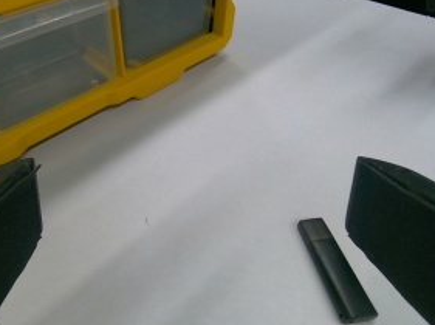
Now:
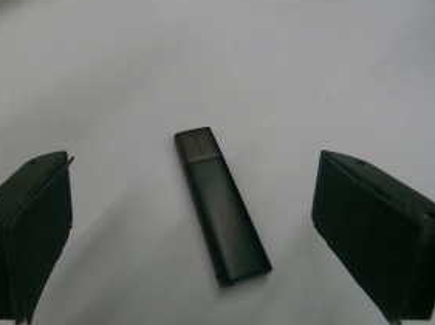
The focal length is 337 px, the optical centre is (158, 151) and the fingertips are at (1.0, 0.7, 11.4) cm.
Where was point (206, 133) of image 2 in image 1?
[320, 222]
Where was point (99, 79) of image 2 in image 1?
[240, 179]
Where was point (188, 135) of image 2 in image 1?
[308, 222]
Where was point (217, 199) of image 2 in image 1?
[334, 266]
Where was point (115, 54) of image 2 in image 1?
[247, 162]
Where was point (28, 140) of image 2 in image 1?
[200, 216]
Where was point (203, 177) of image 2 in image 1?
[322, 251]
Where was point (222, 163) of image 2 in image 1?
[334, 243]
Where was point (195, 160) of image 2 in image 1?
[315, 239]
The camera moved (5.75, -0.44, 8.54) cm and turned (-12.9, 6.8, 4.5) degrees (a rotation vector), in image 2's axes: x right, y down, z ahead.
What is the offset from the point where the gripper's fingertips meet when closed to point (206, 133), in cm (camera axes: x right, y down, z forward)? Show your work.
Match in image 1: (320, 222)
Lens distortion: small
Without the rotation = (320, 222) rotated by (12.9, -6.8, -4.5) degrees = (273, 133)
Disparity in x = 273 - 206 = 67 px
Pixels from centre = 273 - 158 = 115 px
Depth = (focal length × move right - pixels from centre × move ahead) / disparity = (337 × 5.75 - 115 × 8.54) / 67 = (1937.75 - 982.1) / 67 = 955.65 / 67 = 14.3 cm
Right of the camera = (x - centre x) × depth / focal length = (206 - 158) × 14.3 / 337 = 2.0 cm
Down from the camera = (y - centre y) × depth / focal length = (133 - 151) × 14.3 / 337 = -0.8 cm
Offset = (right, down, depth) - fingertips = (2.0, -0.8, 14.3) - (1.0, 0.7, 11.4) = (1.0, -1.5, 2.9) cm
Is that point where the fingertips would close? no
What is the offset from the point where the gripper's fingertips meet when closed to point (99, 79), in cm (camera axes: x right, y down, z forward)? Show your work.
Match in image 1: (240, 179)
Lens distortion: small
Without the rotation = (240, 179) rotated by (12.9, -6.8, -4.5) degrees = (198, 98)
Disparity in x = 198 - 99 = 99 px
Pixels from centre = 198 - 158 = 40 px
Depth = (focal length × move right - pixels from centre × move ahead) / disparity = (337 × 5.75 - 40 × 8.54) / 99 = (1937.75 - 341.6) / 99 = 1596.15 / 99 = 16.1 cm
Right of the camera = (x - centre x) × depth / focal length = (99 - 158) × 16.1 / 337 = -2.8 cm
Down from the camera = (y - centre y) × depth / focal length = (79 - 151) × 16.1 / 337 = -3.4 cm
Offset = (right, down, depth) - fingertips = (-2.8, -3.4, 16.1) - (1.0, 0.7, 11.4) = (-3.8, -4.1, 4.7) cm
Is that point where the fingertips would close? no
